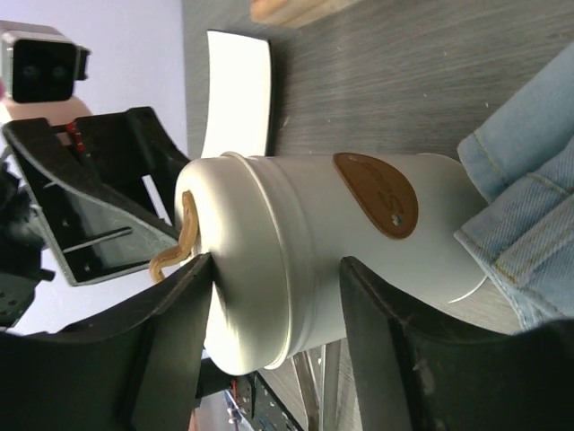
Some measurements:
Suppose the denim cloth at (517, 159) gets nudged to the left in the picture; would it end up more centred?
yes

Would turning the camera to the left make the denim cloth at (517, 159) drift toward the edge of the frame?
yes

